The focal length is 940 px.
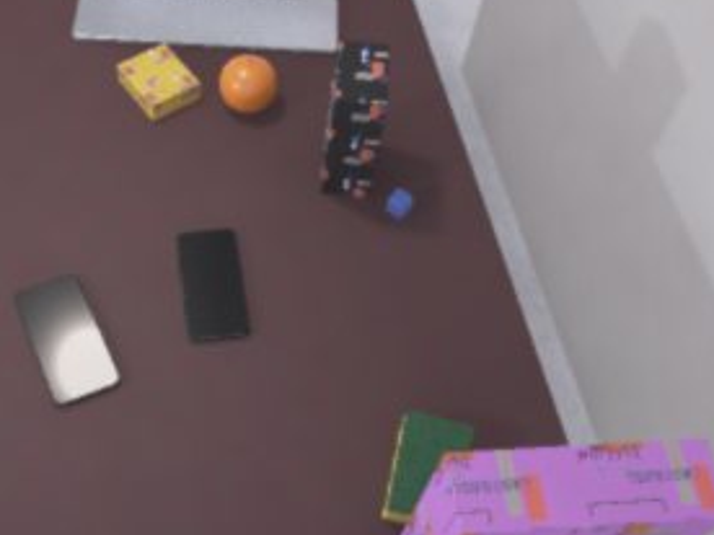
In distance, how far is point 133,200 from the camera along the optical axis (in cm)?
111.9

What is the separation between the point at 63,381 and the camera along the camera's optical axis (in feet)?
3.184

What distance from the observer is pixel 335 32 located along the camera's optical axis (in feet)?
4.262

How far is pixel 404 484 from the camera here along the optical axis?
932 millimetres

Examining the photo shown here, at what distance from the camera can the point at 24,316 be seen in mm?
1006

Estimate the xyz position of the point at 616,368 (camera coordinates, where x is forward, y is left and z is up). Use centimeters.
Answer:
(164.8, -44.3, -17.4)

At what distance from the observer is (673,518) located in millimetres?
668

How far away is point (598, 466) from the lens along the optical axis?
68.3 cm

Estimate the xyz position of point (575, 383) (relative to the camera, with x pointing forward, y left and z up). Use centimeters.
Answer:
(181.0, -41.0, -22.1)

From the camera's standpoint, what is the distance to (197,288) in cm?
105.4

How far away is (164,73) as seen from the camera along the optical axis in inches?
47.18

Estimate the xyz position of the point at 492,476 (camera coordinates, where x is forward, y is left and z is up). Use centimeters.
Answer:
(66.8, -9.5, -14.8)
